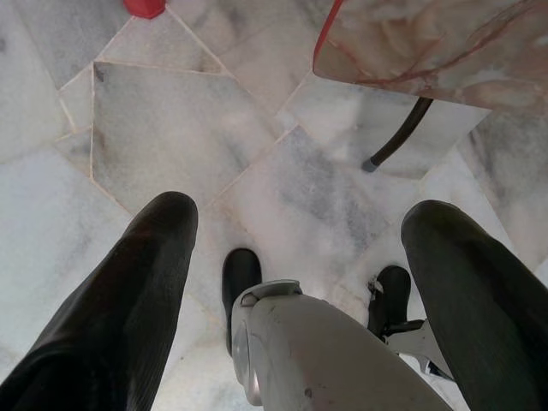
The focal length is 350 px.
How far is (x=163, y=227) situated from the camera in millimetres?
81

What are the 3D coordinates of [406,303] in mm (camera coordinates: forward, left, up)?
(640, -241, -185)

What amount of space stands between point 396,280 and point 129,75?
0.615 metres

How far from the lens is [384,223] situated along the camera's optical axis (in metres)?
0.677

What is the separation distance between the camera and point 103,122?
610 mm

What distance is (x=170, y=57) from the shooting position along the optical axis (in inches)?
24.89

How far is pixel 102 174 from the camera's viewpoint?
60.5 centimetres

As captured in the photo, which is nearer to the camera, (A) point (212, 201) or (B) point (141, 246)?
(B) point (141, 246)

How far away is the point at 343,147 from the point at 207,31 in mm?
336

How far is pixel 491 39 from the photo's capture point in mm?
310

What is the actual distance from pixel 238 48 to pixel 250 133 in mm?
162

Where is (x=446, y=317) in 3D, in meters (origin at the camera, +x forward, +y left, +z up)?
(0.081, -0.040, -0.027)

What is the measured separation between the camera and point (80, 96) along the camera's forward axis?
0.606m

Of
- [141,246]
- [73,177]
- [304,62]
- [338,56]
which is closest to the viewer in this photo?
[141,246]

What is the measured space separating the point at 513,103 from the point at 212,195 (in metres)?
0.469

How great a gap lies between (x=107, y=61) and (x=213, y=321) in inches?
19.72

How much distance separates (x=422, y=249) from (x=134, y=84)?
0.644m

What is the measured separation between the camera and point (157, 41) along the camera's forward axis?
24.81 inches

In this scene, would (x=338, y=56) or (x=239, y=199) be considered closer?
(x=338, y=56)

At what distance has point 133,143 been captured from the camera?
615mm

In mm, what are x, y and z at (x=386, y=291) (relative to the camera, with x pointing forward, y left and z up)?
(643, -205, -163)

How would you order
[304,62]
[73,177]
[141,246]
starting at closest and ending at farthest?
[141,246], [73,177], [304,62]
